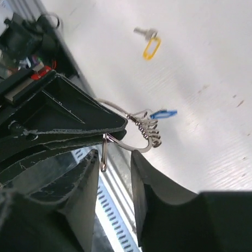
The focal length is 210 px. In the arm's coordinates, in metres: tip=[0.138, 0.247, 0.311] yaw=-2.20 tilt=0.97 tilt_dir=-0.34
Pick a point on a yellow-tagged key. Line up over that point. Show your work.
Yellow-tagged key: pixel (150, 45)
Going straight down, the gripper lands at: (174, 141)
Gap right in the picture: about -0.047 m
Gap up in the picture: about 0.202 m
Picture right, in the arm's axes = (cos(yaw), sin(yaw)) = (cos(-2.20), sin(-2.20)) = (-0.589, -0.808)
Picture up, in the arm's axes = (-sin(yaw), cos(yaw)) = (0.808, -0.589)
Move = gap right * picture right + gap up * picture up = -0.047 * (-0.589, -0.808) + 0.202 * (0.808, -0.589) = (0.191, -0.081) m
New position = tip + move = (0.138, 0.247) + (0.191, -0.081) = (0.329, 0.166) m
Length of the move = sqrt(0.191^2 + (-0.081)^2) = 0.207 m
Already lined up (within 0.02 m)? 0.207 >= 0.02, so no
